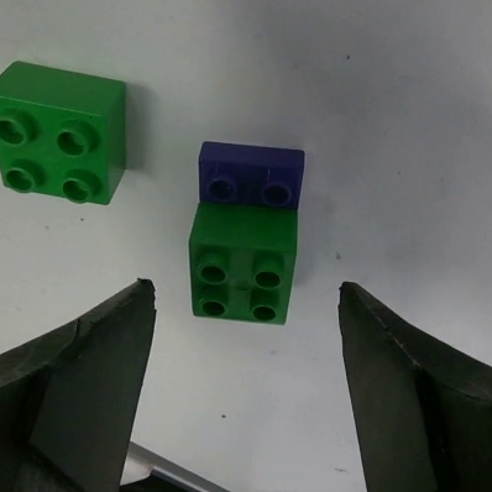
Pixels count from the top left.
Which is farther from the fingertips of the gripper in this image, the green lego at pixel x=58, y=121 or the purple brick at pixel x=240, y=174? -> the green lego
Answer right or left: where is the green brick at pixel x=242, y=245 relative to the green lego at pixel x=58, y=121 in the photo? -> right
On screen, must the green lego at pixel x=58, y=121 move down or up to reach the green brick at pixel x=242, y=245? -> down
